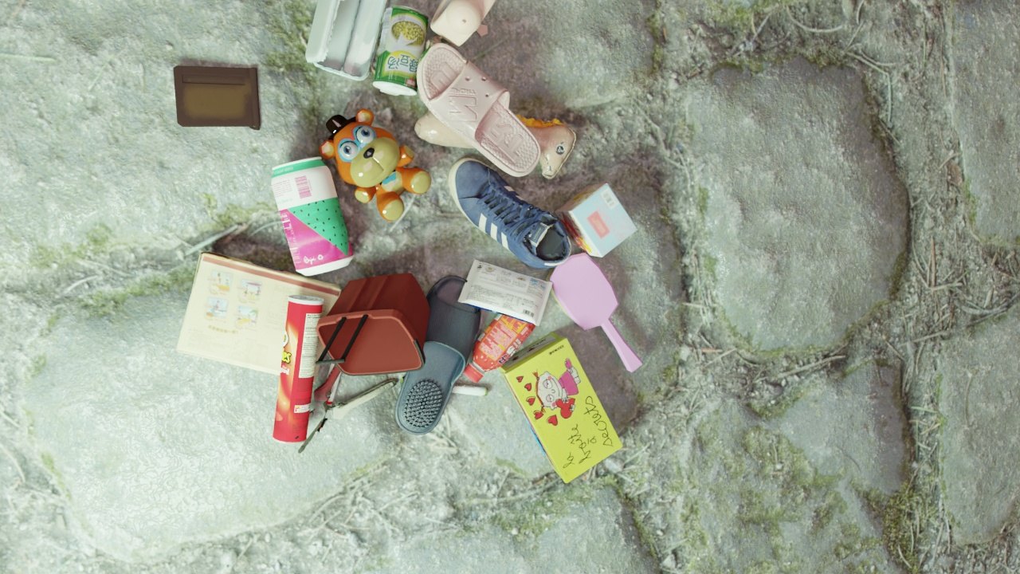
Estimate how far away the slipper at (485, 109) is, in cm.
108.9
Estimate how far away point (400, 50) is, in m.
1.08
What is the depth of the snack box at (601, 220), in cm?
119.5
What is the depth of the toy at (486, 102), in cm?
115.8
